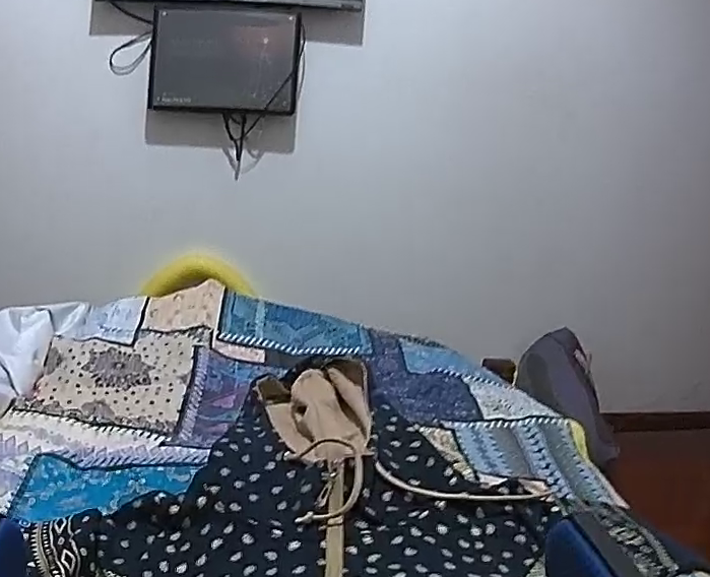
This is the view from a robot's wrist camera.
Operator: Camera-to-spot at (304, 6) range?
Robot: 1.62 m
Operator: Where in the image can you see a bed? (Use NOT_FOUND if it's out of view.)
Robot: (121, 397)
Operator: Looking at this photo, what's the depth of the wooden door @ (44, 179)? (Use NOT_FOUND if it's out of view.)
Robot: NOT_FOUND
